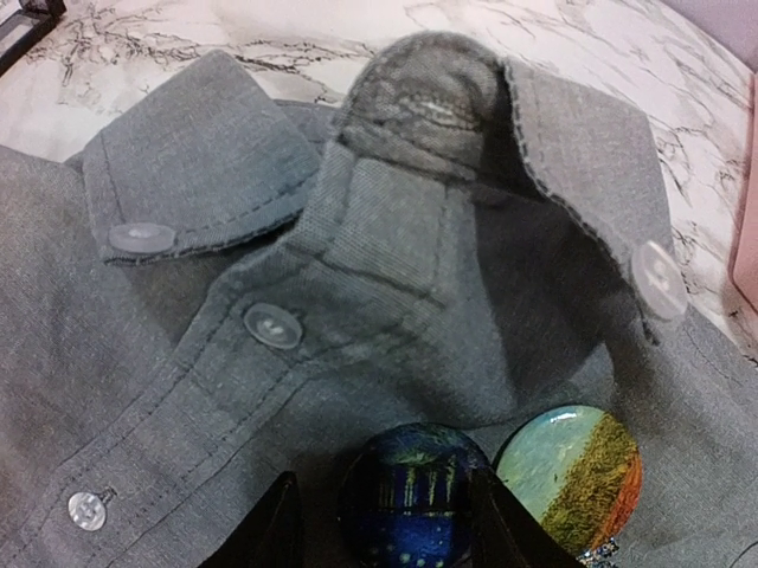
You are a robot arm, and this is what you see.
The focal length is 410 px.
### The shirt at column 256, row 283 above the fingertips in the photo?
yes

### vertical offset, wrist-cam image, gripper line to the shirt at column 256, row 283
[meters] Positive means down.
-0.058

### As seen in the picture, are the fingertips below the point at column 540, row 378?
yes

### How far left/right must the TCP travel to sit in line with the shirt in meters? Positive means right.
-0.023

